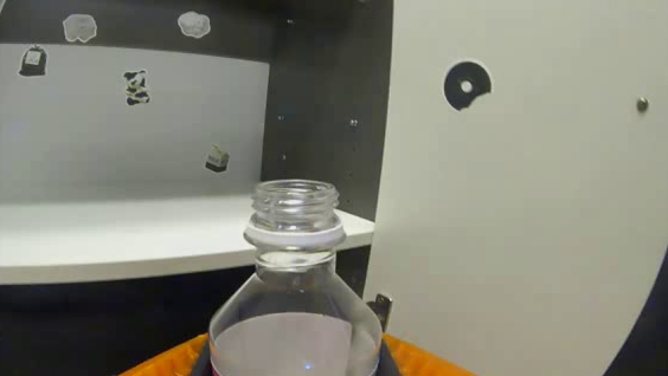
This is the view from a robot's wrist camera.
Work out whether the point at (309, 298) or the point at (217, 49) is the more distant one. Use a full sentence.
Of the point at (309, 298) and the point at (217, 49), the more distant from the viewpoint is the point at (217, 49).
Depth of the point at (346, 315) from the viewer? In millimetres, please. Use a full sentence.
From the lens, the point at (346, 315) is about 116 millimeters away.
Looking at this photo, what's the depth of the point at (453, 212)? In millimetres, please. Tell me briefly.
The point at (453, 212) is at a depth of 240 millimeters.
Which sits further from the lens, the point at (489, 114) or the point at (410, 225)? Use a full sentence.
Between the point at (410, 225) and the point at (489, 114), the one lying at greater depth is the point at (410, 225).
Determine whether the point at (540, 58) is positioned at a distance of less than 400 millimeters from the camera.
yes
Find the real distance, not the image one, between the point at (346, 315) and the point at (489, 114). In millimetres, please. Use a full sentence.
The segment joining the point at (346, 315) and the point at (489, 114) has a length of 165 millimeters.
